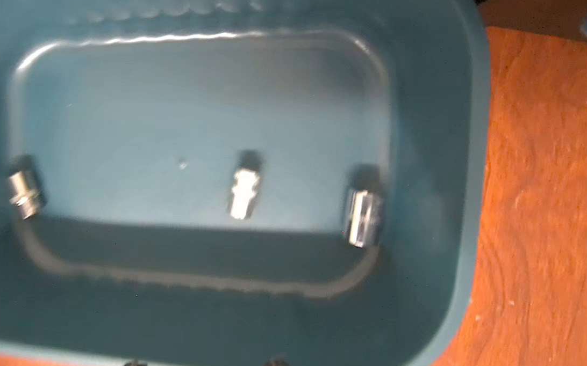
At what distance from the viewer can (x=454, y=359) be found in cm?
22.5

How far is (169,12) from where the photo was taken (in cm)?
17.7

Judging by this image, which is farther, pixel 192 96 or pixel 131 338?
pixel 192 96

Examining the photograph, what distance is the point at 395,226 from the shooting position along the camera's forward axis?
20.2cm

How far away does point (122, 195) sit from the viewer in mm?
201

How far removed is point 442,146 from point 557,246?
104 mm

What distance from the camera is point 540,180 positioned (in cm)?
21.5

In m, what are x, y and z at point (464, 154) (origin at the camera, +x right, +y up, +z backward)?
(0.058, 0.009, -0.145)

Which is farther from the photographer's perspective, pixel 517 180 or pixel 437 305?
pixel 517 180

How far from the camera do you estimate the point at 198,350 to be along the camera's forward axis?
0.531 ft

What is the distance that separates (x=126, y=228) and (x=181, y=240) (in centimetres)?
3.5

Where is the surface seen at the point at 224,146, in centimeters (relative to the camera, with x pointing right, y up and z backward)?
(-4.0, 1.9, -20.1)

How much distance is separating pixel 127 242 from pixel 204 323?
0.07 metres

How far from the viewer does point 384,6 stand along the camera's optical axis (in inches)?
6.76

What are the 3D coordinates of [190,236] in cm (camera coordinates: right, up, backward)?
(-6.2, -2.9, -20.6)

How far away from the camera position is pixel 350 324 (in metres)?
0.19

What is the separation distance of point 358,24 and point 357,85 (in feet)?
0.09

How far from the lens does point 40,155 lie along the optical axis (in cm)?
19.5

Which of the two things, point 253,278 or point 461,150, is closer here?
point 461,150

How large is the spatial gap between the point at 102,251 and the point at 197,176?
7.5 cm

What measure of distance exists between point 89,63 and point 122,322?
13.9cm
